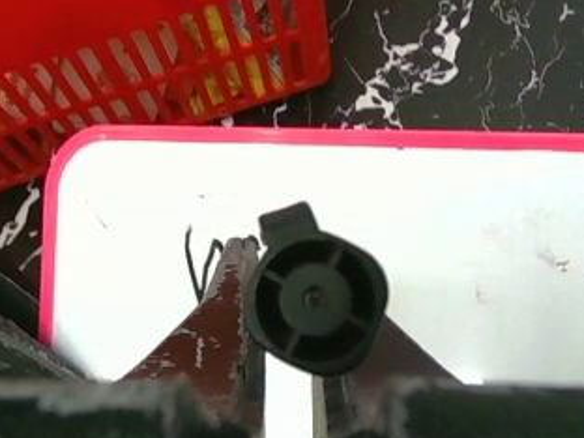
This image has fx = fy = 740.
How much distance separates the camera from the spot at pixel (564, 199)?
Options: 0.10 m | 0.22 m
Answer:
0.22 m
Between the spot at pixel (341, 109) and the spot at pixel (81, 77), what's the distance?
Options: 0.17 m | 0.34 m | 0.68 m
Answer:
0.17 m
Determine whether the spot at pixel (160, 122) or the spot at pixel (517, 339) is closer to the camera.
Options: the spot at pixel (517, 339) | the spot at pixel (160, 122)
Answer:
the spot at pixel (517, 339)
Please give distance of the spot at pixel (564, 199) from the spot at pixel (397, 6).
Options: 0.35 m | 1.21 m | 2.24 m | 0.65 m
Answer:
0.35 m
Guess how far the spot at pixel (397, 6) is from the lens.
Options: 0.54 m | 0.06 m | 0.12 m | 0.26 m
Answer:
0.54 m
